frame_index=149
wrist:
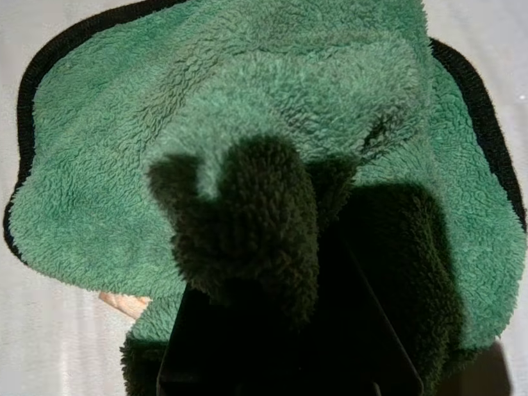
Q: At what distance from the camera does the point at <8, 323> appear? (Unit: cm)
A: 14.4 centimeters.
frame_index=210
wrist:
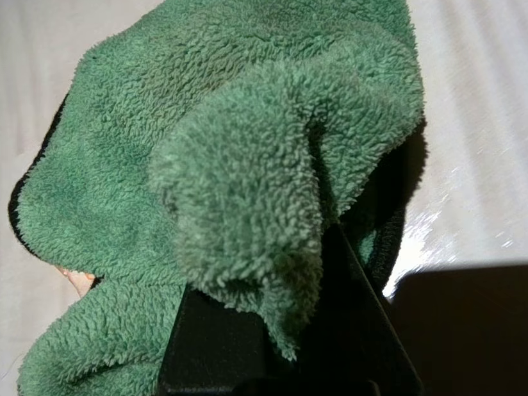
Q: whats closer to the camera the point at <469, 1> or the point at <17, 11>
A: The point at <469, 1> is nearer the lens.
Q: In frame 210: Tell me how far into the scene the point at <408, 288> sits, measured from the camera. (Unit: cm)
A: The depth is 11.5 centimeters.
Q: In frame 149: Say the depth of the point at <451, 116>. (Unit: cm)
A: Maybe 14.4 centimeters.
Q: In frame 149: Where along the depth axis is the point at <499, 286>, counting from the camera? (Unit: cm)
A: About 13.3 centimeters.
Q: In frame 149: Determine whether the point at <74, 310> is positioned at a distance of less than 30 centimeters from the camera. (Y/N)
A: Y
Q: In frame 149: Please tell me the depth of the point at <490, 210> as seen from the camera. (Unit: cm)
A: Depth: 13.8 centimeters.
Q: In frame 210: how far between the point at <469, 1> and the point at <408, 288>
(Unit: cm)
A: That's roughly 8.2 centimeters.
